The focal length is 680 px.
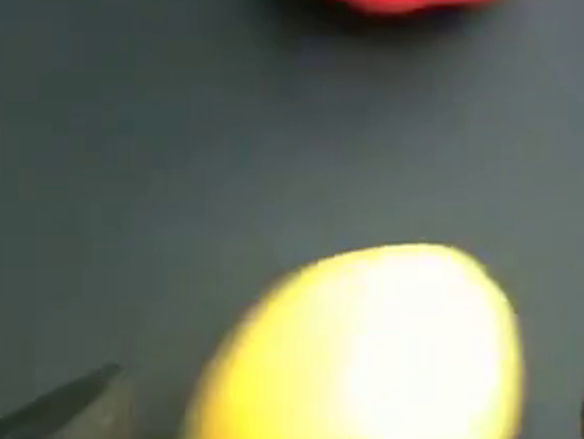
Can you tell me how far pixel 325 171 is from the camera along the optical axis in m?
0.171

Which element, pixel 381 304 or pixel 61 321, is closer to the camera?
pixel 381 304

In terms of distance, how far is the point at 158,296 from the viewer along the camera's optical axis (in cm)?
15.7

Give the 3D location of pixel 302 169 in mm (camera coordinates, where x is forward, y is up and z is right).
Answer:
(170, 12, 3)

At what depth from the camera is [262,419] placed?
0.346ft

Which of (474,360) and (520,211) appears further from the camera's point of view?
(520,211)

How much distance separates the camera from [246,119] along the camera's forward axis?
0.174 m

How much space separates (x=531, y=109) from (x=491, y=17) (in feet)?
0.096

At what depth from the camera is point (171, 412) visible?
0.484ft

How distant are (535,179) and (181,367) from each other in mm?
100

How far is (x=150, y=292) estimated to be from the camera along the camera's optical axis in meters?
0.157

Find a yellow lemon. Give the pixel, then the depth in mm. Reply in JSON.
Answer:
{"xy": [352, 421], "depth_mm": 102}

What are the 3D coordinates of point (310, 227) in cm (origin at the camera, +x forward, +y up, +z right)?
(16.5, -0.2, 0.5)

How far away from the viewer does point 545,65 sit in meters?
0.186

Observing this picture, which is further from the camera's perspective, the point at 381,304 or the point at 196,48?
the point at 196,48

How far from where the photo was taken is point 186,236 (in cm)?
16.2

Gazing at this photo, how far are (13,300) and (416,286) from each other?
0.307 feet
